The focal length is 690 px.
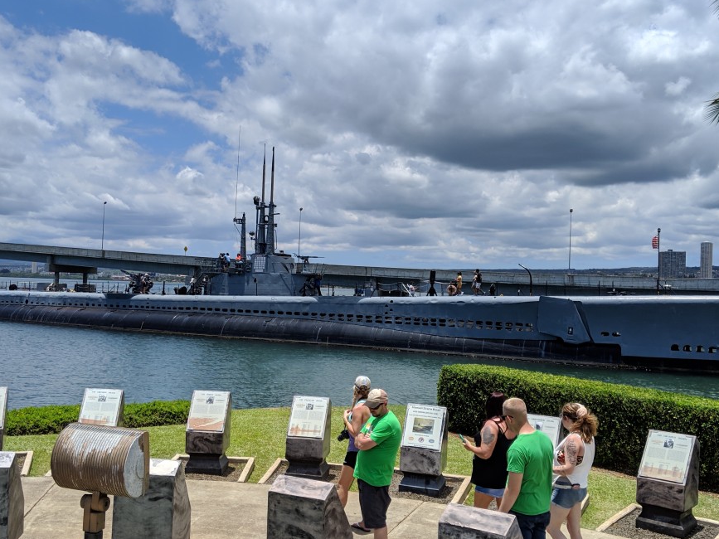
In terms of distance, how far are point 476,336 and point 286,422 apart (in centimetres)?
2204

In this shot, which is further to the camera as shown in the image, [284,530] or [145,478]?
[284,530]

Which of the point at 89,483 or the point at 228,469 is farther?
the point at 228,469

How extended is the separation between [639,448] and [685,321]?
68.6 ft

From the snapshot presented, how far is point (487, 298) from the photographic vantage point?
34444 mm

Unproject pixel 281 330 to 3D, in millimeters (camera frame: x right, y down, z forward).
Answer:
(-4243, 3299, 37677)

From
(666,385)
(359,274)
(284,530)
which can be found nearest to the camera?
(284,530)

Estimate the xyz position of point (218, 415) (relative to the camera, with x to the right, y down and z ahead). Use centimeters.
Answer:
(-205, 211, 1007)

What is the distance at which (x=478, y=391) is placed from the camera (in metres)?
12.6

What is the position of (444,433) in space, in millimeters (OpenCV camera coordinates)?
(1137, 2208, 9499)

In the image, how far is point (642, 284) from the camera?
52.9m

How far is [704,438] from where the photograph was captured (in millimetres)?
9854

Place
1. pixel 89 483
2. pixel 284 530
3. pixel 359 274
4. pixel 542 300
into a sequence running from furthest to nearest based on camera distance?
1. pixel 359 274
2. pixel 542 300
3. pixel 284 530
4. pixel 89 483

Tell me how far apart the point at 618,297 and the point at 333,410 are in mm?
19909

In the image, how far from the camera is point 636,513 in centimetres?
865

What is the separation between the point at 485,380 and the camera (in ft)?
41.1

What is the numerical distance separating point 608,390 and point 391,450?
18.7ft

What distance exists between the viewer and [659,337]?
2961 centimetres

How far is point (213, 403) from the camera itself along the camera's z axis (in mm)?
10206

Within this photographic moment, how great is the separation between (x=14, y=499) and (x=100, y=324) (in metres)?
40.0

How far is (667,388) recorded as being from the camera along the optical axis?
25947 mm

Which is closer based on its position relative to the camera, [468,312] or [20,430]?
[20,430]

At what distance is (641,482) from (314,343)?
1149 inches
